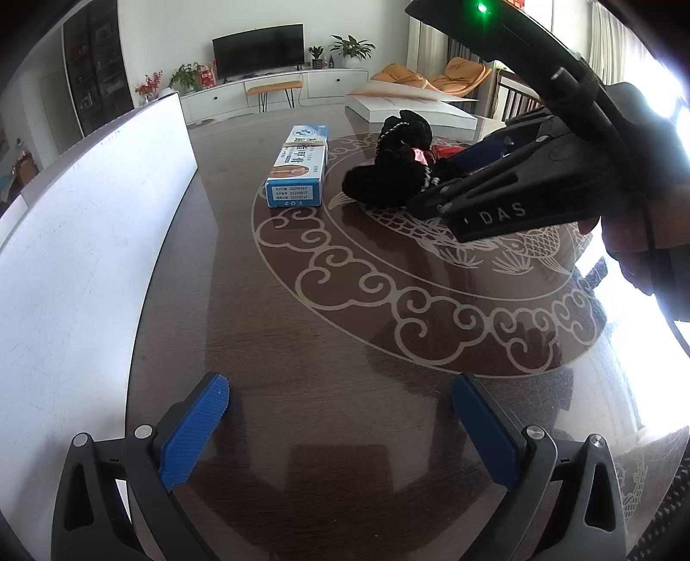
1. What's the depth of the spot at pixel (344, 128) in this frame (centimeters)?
31
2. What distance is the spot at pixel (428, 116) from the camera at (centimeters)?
34
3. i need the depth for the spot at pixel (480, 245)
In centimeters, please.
17
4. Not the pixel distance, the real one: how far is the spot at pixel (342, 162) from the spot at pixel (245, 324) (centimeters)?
19
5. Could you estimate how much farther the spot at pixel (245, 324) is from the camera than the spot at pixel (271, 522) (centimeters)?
6
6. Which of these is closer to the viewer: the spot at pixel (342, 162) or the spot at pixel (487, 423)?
spot at pixel (487, 423)
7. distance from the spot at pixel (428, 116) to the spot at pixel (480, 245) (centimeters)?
30
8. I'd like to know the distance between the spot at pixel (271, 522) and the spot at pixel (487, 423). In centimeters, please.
9
